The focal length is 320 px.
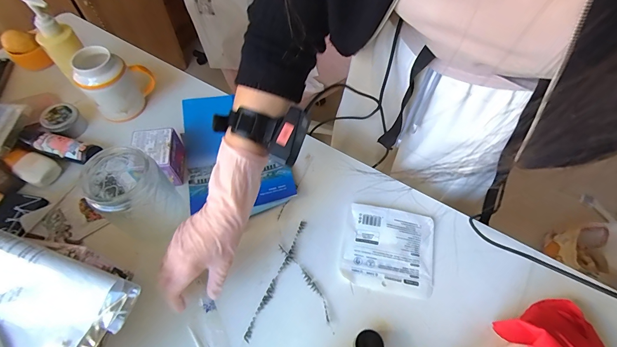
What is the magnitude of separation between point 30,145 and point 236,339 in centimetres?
47.8

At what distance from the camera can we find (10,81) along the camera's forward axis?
2.136 ft

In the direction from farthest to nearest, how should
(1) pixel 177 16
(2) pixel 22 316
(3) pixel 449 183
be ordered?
(1) pixel 177 16 > (3) pixel 449 183 > (2) pixel 22 316

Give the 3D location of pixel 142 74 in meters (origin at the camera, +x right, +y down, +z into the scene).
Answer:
(-0.305, -0.181, 0.591)

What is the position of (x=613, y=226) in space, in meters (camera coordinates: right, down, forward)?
(1.016, 0.178, 1.076)

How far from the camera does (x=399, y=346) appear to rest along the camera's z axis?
430mm

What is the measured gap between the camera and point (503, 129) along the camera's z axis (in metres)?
0.439

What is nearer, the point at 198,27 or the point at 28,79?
the point at 28,79

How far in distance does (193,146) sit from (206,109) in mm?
88

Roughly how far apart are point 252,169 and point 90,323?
0.735 ft

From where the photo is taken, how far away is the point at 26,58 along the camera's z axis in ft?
2.130

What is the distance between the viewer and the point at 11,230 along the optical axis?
1.595ft

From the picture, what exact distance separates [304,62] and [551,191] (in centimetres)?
144.4

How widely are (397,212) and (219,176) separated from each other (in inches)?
11.26

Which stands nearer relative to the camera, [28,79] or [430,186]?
[430,186]

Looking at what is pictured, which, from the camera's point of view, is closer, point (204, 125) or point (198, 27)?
point (204, 125)

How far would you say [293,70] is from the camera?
0.374m

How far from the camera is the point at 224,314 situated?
1.451 feet

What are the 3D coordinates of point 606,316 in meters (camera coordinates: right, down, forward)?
(0.437, 0.210, 0.473)

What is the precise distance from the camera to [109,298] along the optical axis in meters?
0.328

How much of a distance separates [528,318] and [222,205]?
1.379 ft

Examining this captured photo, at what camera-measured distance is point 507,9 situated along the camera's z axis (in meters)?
0.215

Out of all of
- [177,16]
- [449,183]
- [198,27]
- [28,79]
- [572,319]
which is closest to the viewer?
[572,319]
